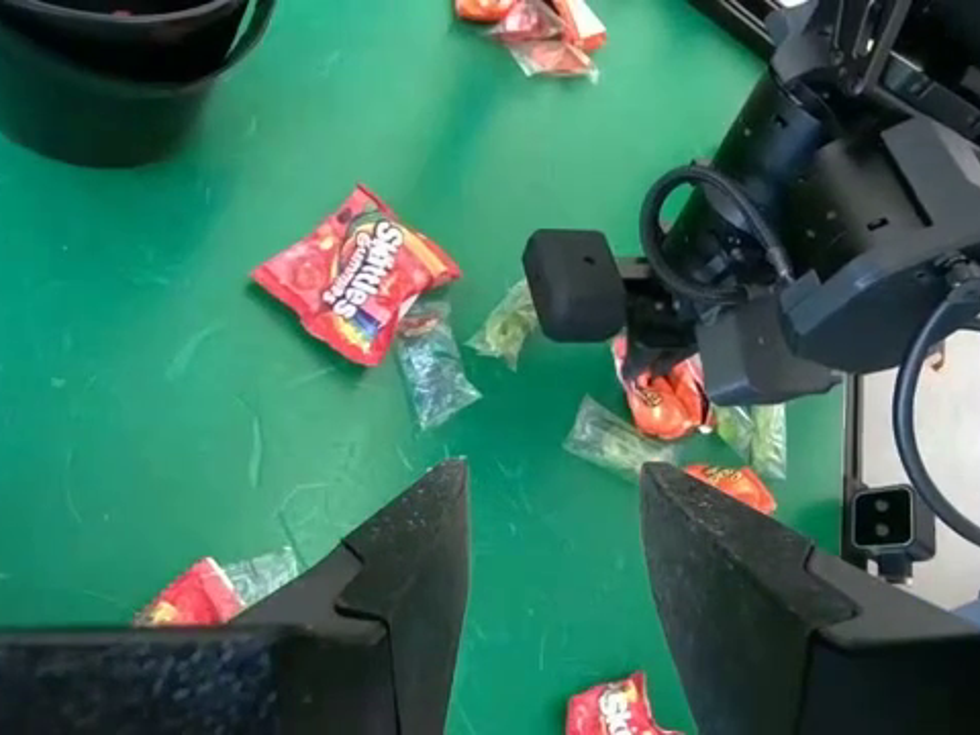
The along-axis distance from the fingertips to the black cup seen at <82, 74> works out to 16 cm.
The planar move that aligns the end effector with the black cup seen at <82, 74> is 16 cm to the left and 8 cm up.
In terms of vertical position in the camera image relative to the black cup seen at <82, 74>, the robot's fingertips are further down.
